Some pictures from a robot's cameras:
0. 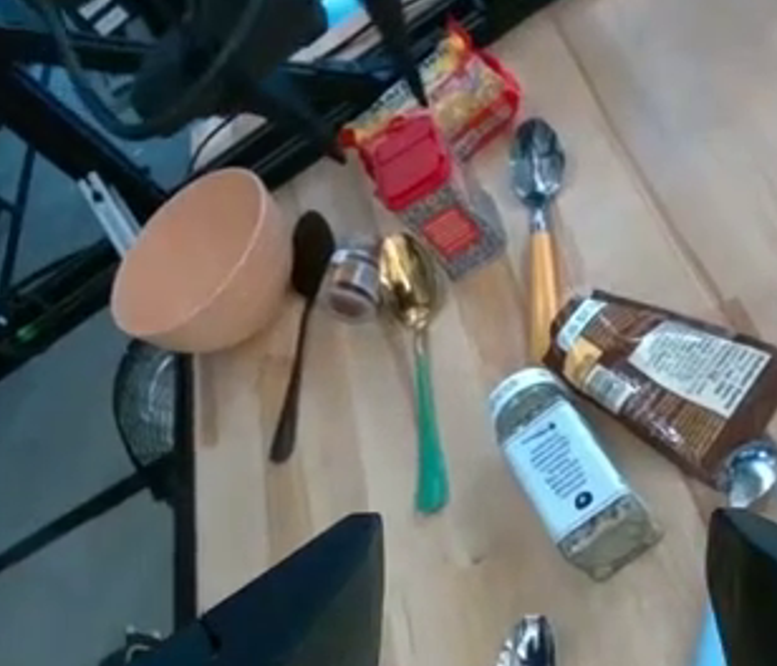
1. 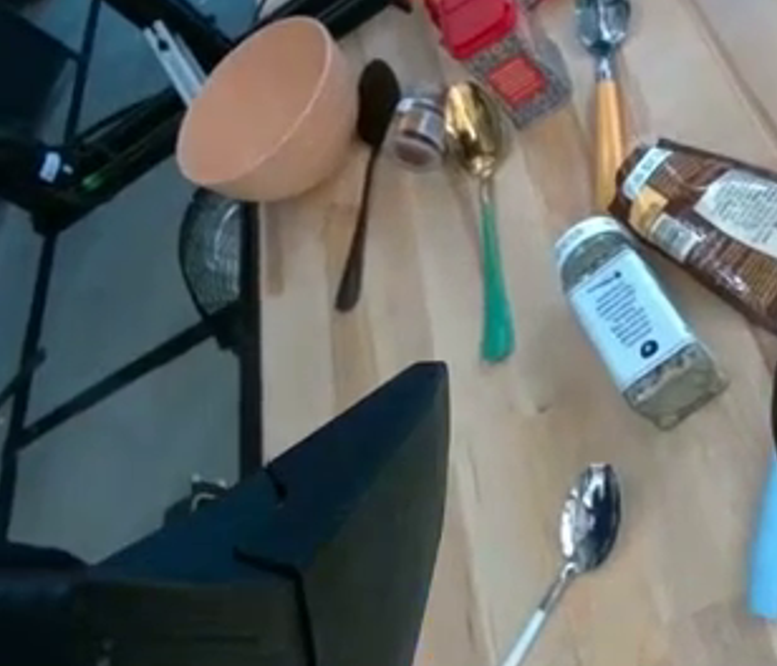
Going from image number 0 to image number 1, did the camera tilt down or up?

down

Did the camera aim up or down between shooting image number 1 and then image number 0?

up

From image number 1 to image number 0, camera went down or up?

up

